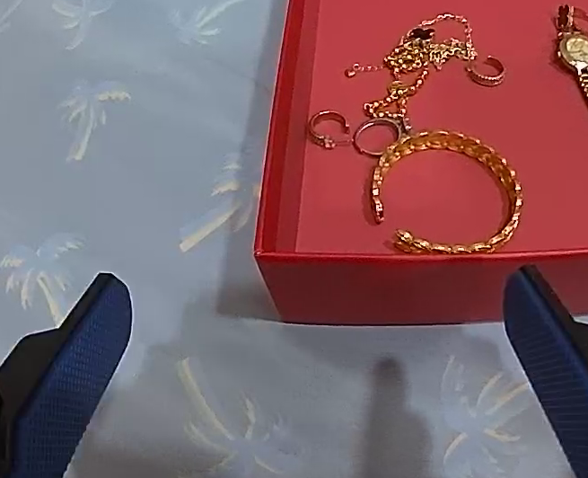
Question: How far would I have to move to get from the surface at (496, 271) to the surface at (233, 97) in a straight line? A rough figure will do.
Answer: 15 centimeters.

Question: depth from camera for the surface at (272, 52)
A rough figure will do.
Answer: 26 centimeters.

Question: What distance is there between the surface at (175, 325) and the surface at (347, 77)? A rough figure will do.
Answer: 13 centimeters.

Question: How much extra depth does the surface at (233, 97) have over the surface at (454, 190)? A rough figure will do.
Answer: 4 centimeters.

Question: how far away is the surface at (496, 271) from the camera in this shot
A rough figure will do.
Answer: 14 centimeters.

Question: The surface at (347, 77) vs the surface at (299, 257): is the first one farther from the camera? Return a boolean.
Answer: True

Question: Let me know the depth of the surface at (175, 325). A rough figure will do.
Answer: 19 centimeters.

